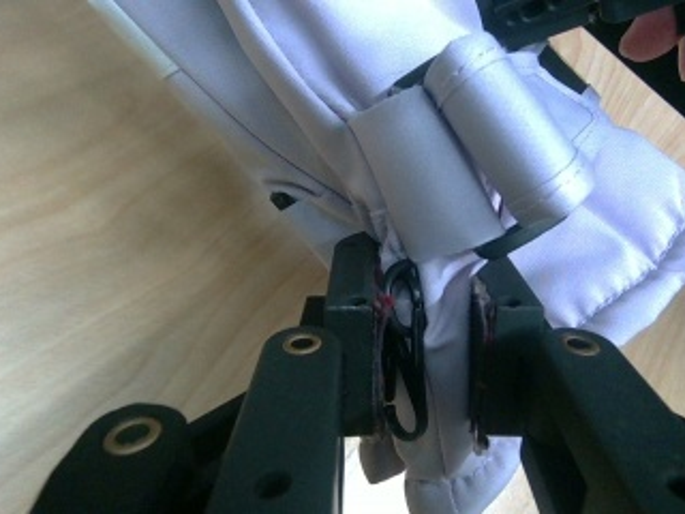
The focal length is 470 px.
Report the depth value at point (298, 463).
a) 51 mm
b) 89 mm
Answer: a
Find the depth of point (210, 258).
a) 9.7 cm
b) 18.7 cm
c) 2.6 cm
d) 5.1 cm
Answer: b
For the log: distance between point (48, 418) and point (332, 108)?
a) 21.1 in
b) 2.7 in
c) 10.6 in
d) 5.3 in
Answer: d
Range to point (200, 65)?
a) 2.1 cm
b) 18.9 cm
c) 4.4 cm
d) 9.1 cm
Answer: d
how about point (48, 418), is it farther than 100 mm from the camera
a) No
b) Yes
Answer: b
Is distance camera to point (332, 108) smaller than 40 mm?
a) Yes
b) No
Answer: b
